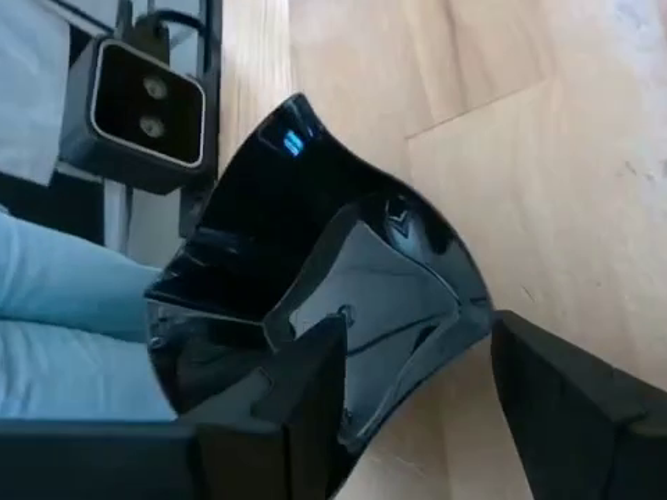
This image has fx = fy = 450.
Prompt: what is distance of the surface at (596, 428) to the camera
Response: 60 millimetres

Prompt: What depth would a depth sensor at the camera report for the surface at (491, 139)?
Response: 125 millimetres

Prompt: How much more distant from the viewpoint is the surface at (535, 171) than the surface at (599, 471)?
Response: 54 millimetres

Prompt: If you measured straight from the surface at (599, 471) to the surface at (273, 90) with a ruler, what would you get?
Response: 176 millimetres

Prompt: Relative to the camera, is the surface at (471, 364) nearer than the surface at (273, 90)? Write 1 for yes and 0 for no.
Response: 1

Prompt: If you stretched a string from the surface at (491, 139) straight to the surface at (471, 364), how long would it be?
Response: 62 millimetres

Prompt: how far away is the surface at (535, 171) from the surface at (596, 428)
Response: 73 millimetres

